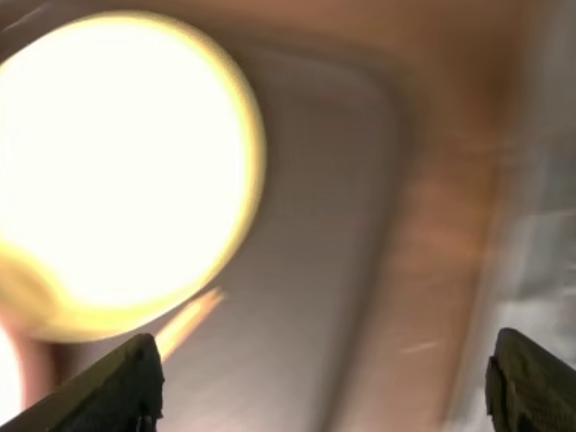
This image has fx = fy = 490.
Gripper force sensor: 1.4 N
What's the distance from my viewpoint to pixel 56,384 (cm)? No need to be exact. Just the number.
Answer: 31
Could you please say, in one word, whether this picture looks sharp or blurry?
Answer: Blurry
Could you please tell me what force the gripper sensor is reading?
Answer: 1.4 N
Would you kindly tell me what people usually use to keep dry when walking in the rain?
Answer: An umbrella or a raincoat
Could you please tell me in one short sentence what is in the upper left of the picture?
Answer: It is a round, very bright white object with a yellowish rim, like a plate or bowl.
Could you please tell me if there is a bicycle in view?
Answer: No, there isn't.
